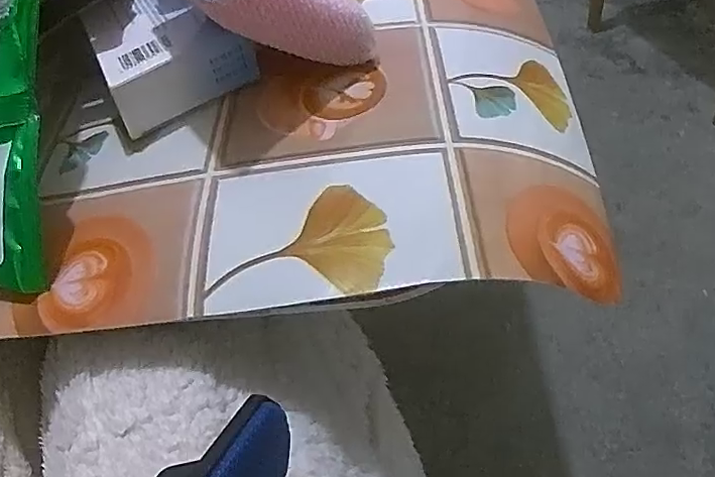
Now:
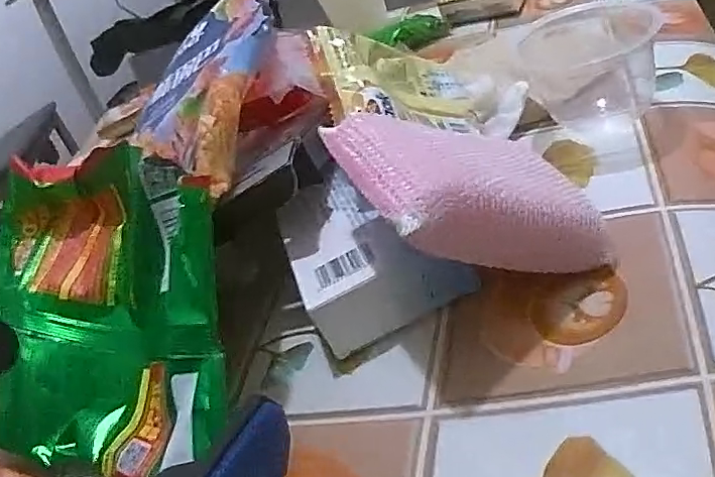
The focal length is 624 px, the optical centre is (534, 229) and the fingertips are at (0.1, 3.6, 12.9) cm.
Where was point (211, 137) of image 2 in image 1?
out of view
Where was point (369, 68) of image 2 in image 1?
out of view
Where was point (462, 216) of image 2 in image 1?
out of view
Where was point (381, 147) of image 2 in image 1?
out of view
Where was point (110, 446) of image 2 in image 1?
out of view
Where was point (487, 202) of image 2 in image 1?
out of view
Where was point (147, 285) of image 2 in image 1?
out of view
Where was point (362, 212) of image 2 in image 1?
[162, 14]
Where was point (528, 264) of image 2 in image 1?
[305, 49]
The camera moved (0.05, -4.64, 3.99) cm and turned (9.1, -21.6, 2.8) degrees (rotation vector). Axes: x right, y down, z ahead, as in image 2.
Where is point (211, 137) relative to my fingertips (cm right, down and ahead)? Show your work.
Same point in image 1: out of view, so can't triangulate
Depth by eye ≈ 24.8 cm
Right of the camera ≈ -14.4 cm
Down from the camera ≈ -4.1 cm
From the fingertips = (right, down, depth) − fingertips = (-14.4, -4.1, 24.8) − (0.1, 3.6, 12.9) = (-14.5, -7.7, 11.9) cm
Between the fingers? no
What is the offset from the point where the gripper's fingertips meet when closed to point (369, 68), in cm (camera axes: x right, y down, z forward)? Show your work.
Same point in image 1: out of view, so can't triangulate
Depth by eye ≈ 28.9 cm
Right of the camera ≈ -8.0 cm
Down from the camera ≈ -7.9 cm
From the fingertips = (right, down, depth) − fingertips = (-8.0, -7.9, 28.9) − (0.1, 3.6, 12.9) = (-8.1, -11.5, 16.0) cm
Between the fingers? no
